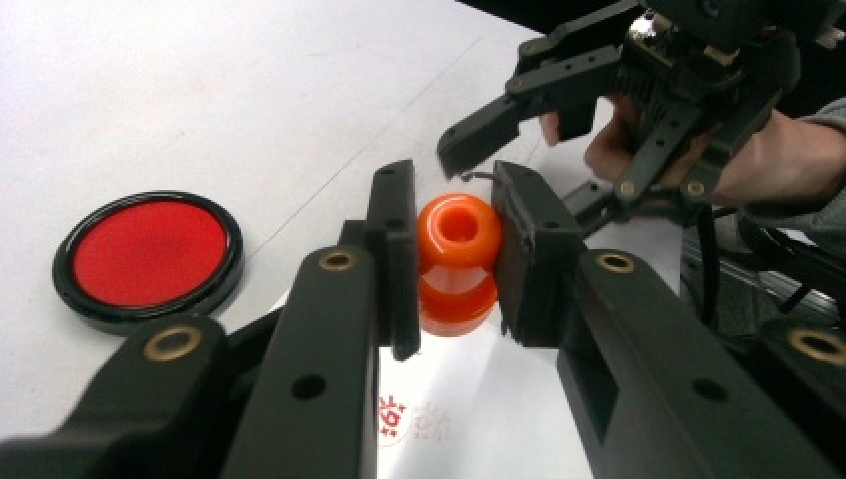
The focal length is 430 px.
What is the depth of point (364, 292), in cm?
6.7
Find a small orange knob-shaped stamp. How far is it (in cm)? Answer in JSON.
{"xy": [459, 230], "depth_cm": 10.3}
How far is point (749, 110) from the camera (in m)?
0.157
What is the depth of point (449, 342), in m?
0.192
